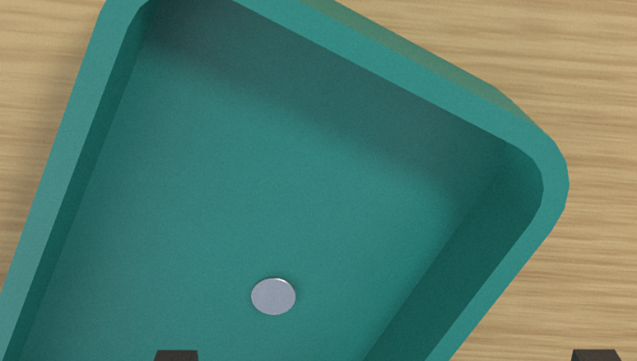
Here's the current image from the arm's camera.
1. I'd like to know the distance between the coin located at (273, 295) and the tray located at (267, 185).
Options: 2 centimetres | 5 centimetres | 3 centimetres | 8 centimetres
5 centimetres
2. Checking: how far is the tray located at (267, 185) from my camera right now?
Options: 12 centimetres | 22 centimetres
22 centimetres
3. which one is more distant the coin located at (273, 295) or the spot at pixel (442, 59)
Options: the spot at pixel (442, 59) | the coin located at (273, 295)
the coin located at (273, 295)
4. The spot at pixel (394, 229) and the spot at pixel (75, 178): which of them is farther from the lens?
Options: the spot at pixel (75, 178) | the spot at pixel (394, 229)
the spot at pixel (394, 229)
